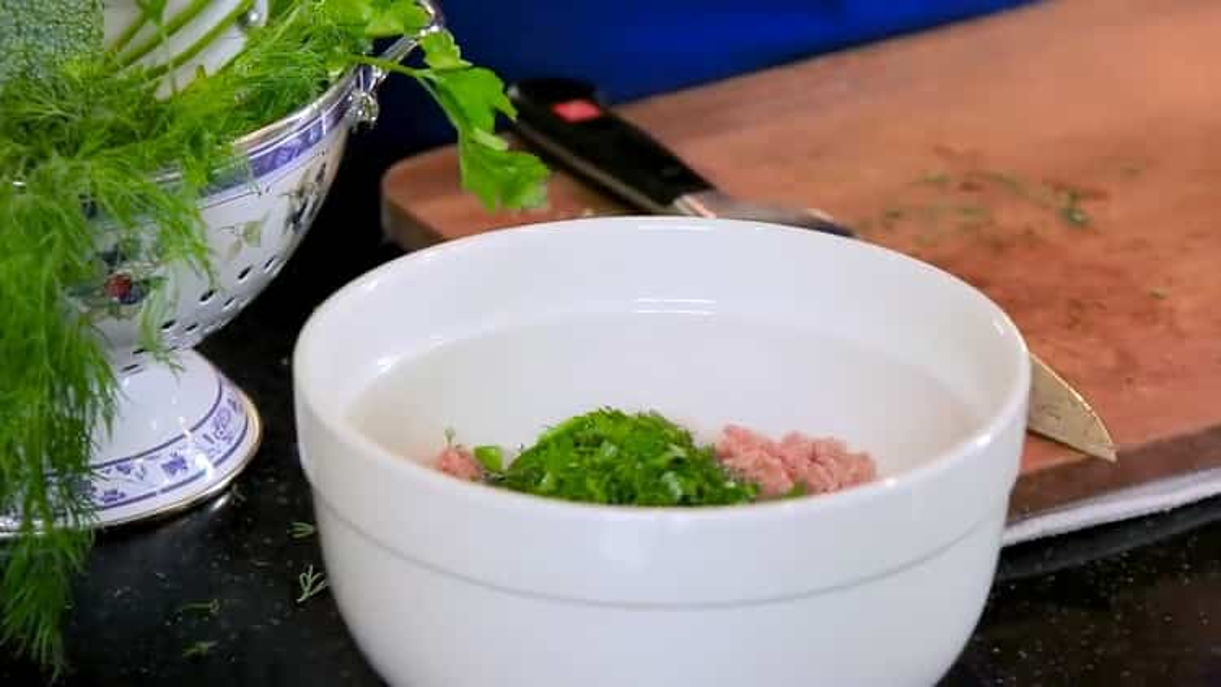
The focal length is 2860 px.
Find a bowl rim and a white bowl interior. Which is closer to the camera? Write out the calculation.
Bowl rim: at (656, 515), depth ≈ 72.1 cm
White bowl interior: at (665, 341), depth ≈ 87.9 cm
Comparison: 72.1 < 87.9
Answer: bowl rim
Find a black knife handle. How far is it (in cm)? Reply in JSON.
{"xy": [599, 144], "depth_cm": 109.9}
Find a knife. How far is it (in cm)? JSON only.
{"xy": [684, 191], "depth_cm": 105.2}
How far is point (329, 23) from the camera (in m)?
0.870
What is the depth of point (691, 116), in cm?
121.0
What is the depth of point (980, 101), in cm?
123.0
